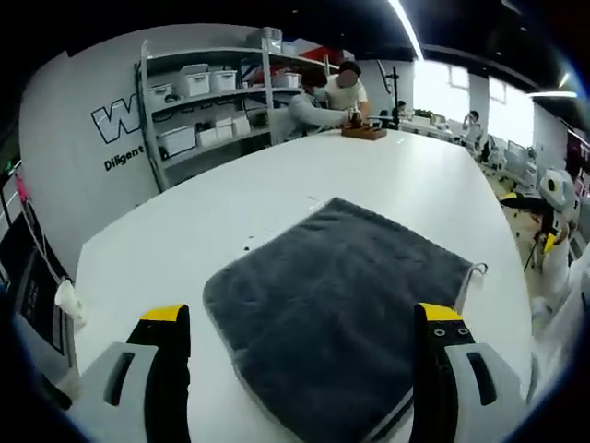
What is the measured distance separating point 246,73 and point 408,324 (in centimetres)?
332.1

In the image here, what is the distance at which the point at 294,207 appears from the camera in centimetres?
48.1

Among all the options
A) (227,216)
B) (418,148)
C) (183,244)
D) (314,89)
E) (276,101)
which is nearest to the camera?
(183,244)

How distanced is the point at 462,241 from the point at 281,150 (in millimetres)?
908

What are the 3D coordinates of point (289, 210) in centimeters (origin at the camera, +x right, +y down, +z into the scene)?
(-2.3, -2.5, 46.7)

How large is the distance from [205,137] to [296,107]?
1.233 m

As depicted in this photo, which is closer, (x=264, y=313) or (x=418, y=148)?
(x=264, y=313)

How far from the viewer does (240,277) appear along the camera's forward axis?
0.926 feet

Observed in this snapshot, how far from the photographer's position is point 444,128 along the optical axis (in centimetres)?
243.6

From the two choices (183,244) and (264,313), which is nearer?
(264,313)

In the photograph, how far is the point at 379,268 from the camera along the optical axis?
28.0 cm

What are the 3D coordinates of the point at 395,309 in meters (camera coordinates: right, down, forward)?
(0.128, 0.116, 0.215)

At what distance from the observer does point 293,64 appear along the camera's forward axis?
253.1cm

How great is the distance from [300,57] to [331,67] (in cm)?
104.2

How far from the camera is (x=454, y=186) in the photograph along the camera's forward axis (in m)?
0.538

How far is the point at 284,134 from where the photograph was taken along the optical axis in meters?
1.606

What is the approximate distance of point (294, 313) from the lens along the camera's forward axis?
22.8cm

